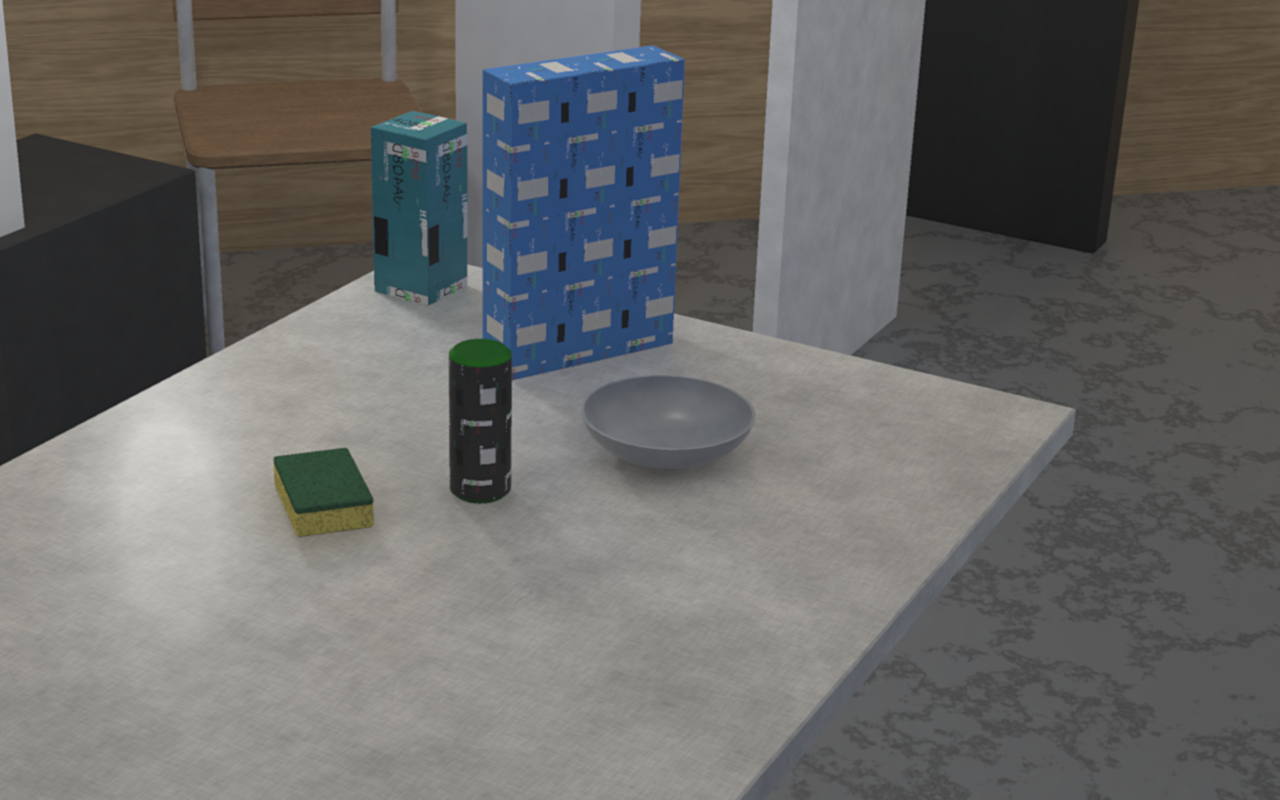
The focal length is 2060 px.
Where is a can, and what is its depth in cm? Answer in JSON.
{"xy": [480, 420], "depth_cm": 172.0}
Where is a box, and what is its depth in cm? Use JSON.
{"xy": [419, 207], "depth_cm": 211.1}
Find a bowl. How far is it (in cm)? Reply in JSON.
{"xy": [667, 420], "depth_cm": 190.3}
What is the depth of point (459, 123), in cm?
212.7
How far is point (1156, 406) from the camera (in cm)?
383.1
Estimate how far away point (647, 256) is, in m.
2.023
